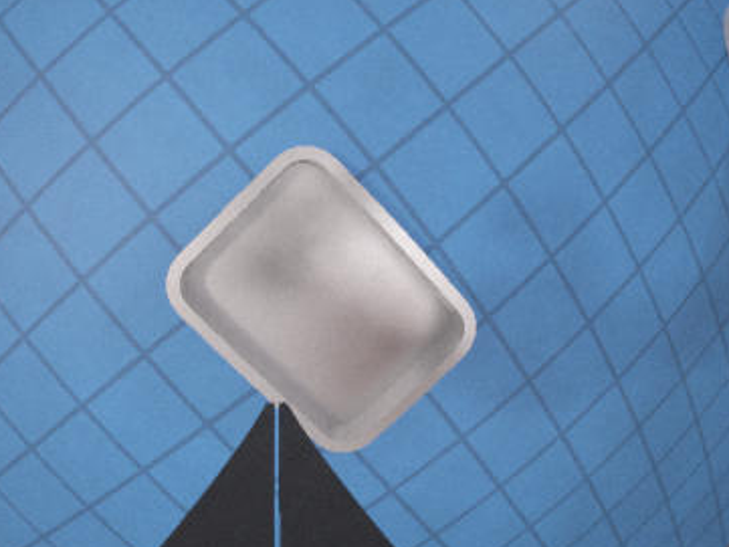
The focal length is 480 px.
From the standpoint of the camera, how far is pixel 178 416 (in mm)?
262

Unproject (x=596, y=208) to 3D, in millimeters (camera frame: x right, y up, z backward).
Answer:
(157, 41, -295)

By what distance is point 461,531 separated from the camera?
31.2 cm

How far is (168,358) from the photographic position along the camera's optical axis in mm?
256

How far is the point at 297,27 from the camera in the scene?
0.24 m

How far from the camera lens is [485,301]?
287mm

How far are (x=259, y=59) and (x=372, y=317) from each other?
0.521 ft

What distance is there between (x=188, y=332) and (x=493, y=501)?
242mm

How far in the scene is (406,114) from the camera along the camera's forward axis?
0.26 meters

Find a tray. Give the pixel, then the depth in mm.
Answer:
(322, 299), 265 mm

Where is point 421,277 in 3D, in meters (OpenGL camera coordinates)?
(0.032, -0.002, -0.274)

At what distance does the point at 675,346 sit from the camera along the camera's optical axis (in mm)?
327

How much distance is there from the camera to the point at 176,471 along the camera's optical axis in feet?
0.88
